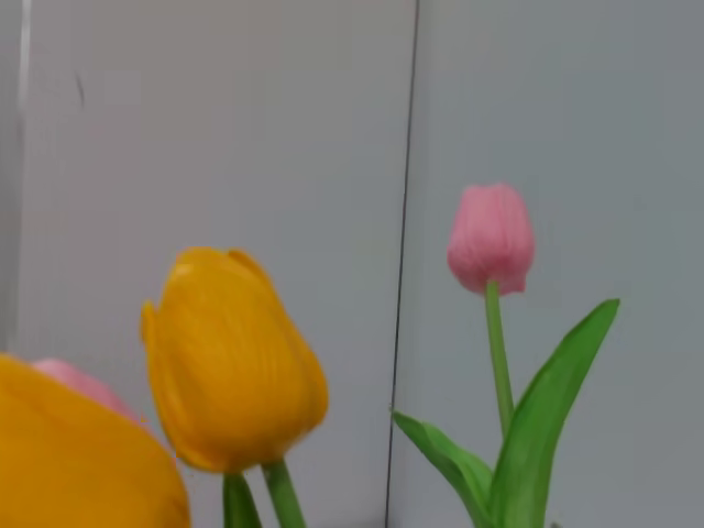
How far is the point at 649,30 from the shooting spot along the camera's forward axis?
2.080 feet

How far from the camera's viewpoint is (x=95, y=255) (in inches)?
23.76

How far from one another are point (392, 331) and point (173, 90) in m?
0.34

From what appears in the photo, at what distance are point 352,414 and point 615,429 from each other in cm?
26.4

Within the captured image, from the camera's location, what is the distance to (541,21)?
73.6 centimetres

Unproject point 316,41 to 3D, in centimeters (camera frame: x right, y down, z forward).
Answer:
(-1.8, -21.9, 69.4)

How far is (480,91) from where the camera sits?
0.75 meters

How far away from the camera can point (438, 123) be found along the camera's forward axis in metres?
0.76

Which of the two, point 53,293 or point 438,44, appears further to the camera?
point 438,44

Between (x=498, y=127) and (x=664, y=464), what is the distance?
37.2cm

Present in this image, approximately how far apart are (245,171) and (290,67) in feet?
0.38

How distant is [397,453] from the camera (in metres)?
0.78

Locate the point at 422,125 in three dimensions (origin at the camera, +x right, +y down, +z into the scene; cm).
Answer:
(9.9, -14.6, 75.8)

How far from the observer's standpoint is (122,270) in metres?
0.61

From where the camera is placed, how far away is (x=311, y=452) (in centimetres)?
73.9

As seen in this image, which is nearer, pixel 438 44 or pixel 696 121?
pixel 696 121

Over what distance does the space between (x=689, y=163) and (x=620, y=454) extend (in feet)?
0.87

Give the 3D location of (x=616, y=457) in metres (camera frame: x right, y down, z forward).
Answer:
(0.256, 0.181, 0.626)

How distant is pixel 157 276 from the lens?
2.065 feet

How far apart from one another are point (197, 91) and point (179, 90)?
16 millimetres
